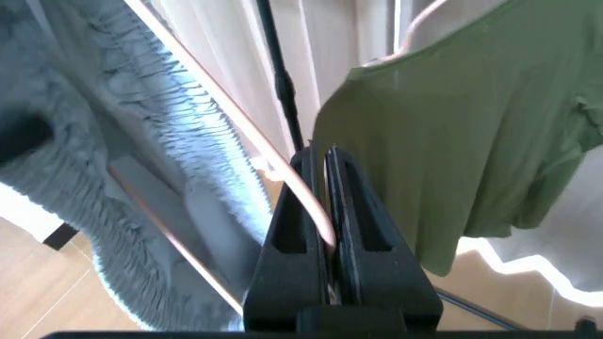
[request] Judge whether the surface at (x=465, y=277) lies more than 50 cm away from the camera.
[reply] Yes
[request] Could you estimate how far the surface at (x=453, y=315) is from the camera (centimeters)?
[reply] 96.7 cm
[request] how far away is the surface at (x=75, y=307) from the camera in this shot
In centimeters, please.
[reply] 132.4 cm
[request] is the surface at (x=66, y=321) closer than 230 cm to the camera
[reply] Yes
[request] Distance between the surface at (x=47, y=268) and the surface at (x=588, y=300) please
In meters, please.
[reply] 2.198 m
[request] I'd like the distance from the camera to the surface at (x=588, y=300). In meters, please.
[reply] 0.909 m
